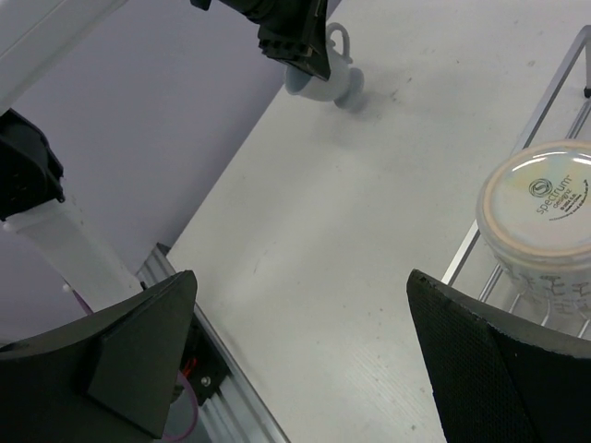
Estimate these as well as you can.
On which side should I place a label so it stays clear of the floral whitish cup near column 534, row 202, left or right?
Left
Is 'go right' good advice for getting the gripper to the white mug near column 343, row 88, judging by the camera view?
Yes
Turned upside down, would this picture show the floral whitish cup near column 534, row 202 on the gripper's right?
No
Suppose a robot must pull the silver dish rack near column 473, row 239, not push it, so it ends up further off-centre in the image. Which side of the silver dish rack near column 473, row 239 should the gripper hold, right or left?
Right
Suppose the image is cut down the middle and the two halves trade places. Would the part of the silver dish rack near column 473, row 239 then sit in the right-hand half?
No
If the gripper pulled the white mug near column 343, row 88 sideways toward itself, which way would the white mug near column 343, row 88 slide, right or left, from the camera's view?
Left
